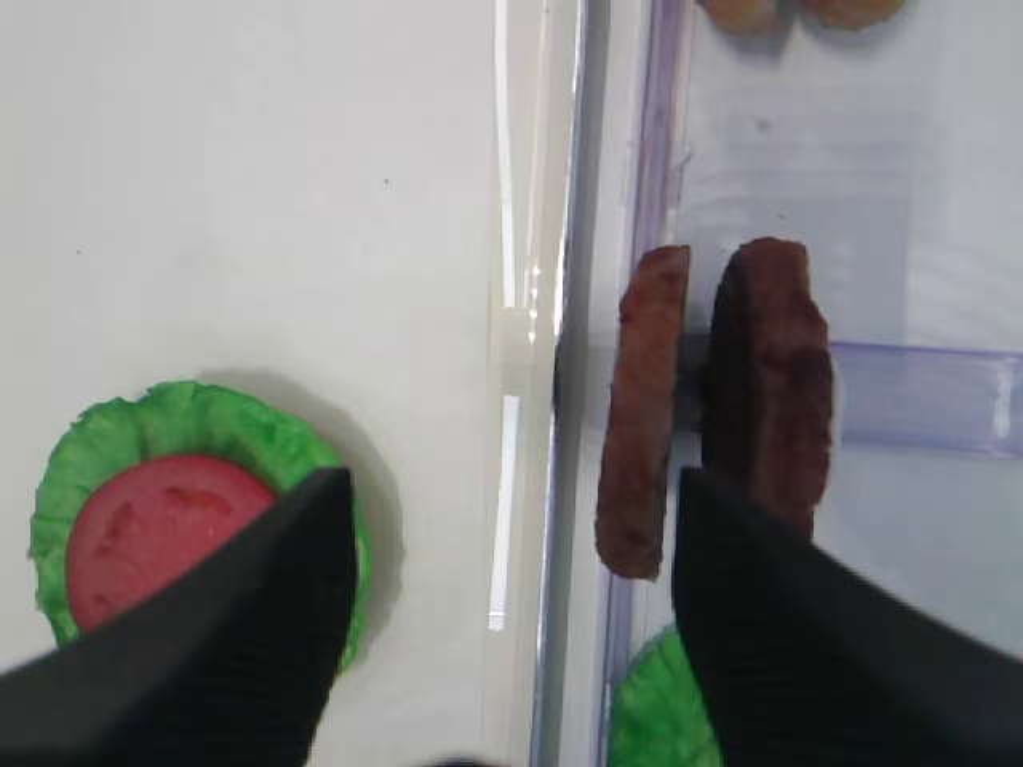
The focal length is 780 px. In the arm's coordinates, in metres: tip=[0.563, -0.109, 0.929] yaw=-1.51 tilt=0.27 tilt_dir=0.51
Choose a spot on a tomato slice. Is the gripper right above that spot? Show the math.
Tomato slice: at (168, 510)
Going straight down, the gripper lands at: (561, 374)
Gap right in the picture ≈ -0.124 m
Gap up in the picture ≈ -0.043 m
Picture right, in the arm's axes = (cos(yaw), sin(yaw)) = (cos(-1.51), sin(-1.51)) = (0.061, -0.998)
Picture up, in the arm's axes = (-sin(yaw), cos(yaw)) = (0.998, 0.061)
Move = gap right × picture right + gap up × picture up = -0.124 × (0.061, -0.998) + (-0.043) × (0.998, 0.061) = (-0.050, 0.121) m
Target = tip + move = (0.563, -0.109) + (-0.050, 0.121) = (0.513, 0.012) m
Distance to move = √((-0.050)² + 0.121²) = 0.131 m
Lined up (within 0.02 m)? 0.131 ≥ 0.02, so no
